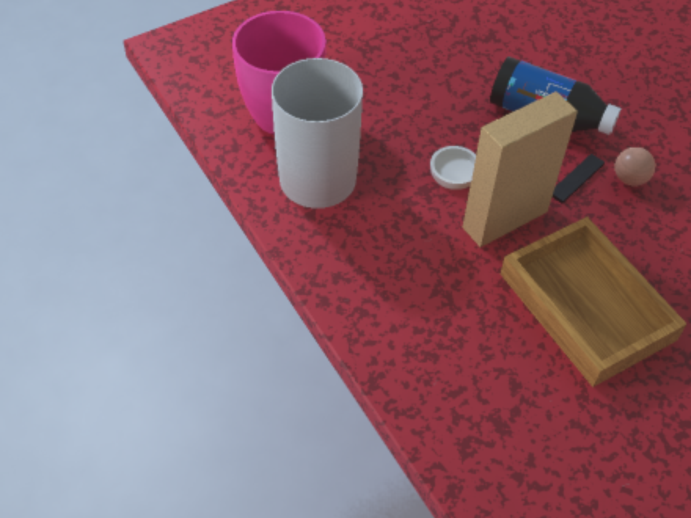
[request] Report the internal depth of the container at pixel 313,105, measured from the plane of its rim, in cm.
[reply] 13 centimetres
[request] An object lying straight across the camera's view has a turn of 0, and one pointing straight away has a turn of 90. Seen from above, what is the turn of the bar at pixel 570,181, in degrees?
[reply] 46°
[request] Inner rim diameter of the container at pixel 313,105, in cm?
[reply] 8 centimetres
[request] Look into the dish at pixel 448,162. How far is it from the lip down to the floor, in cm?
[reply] 1 centimetre
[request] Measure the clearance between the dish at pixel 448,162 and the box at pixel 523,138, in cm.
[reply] 4 centimetres
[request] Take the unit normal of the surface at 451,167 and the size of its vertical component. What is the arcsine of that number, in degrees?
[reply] 90°
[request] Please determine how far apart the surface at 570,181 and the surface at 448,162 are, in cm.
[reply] 13 centimetres
